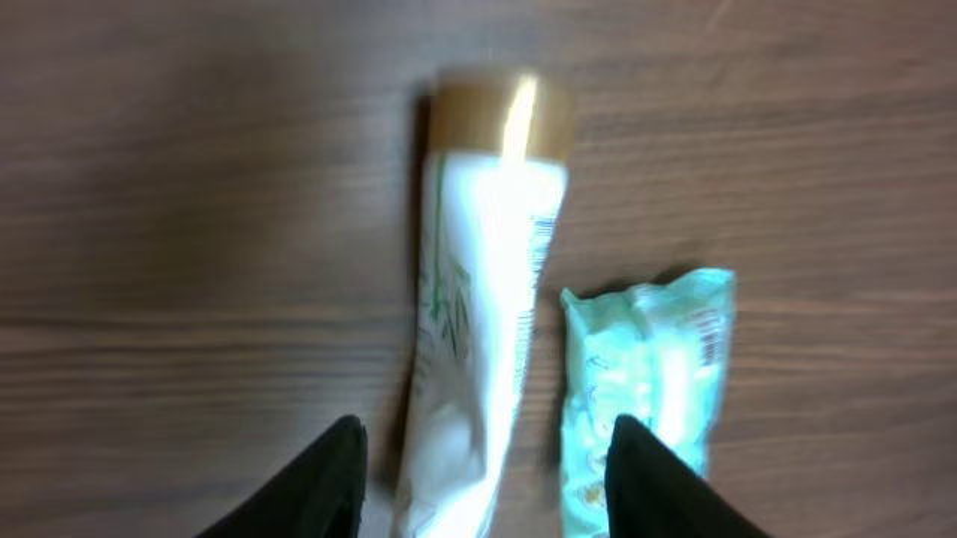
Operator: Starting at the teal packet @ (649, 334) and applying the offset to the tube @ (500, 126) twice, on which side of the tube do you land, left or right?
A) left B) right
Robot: A)
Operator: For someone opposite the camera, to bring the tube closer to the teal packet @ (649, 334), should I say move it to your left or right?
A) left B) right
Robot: A)
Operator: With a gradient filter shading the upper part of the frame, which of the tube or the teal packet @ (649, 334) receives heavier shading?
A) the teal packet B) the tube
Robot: B)
